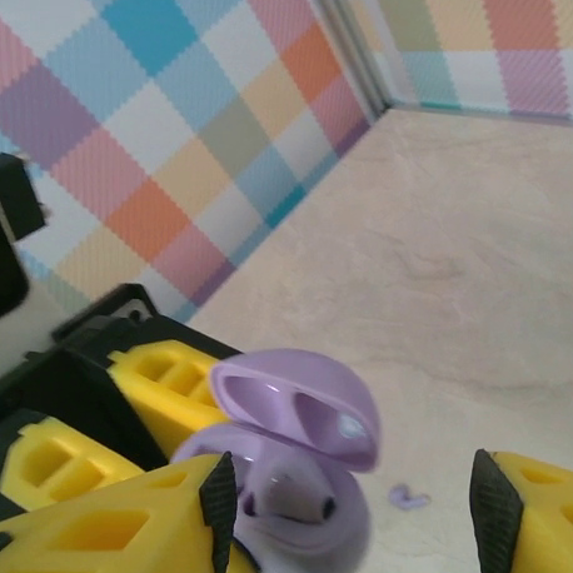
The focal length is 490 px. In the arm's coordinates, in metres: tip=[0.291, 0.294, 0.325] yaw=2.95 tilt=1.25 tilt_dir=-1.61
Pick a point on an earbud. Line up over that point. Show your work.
Earbud: at (288, 486)
Spot straight below the gripper: (368, 493)
Gap right in the picture: about -0.013 m
Gap up in the picture: about 0.000 m
Picture right, in the arm's axes = (cos(yaw), sin(yaw)) = (cos(2.95), sin(2.95)) = (-0.982, 0.190)
Picture up, in the arm's axes = (-sin(yaw), cos(yaw)) = (-0.190, -0.982)
Move = gap right * picture right + gap up * picture up = -0.013 * (-0.982, 0.190) + 0.000 * (-0.190, -0.982) = (0.013, -0.002) m
Target = tip + move = (0.291, 0.294) + (0.013, -0.002) = (0.304, 0.292) m
Distance to move = sqrt(0.013^2 + (-0.002)^2) = 0.013 m
Lined up to begin with (within 0.02 m)? 0.013 < 0.02, so yes
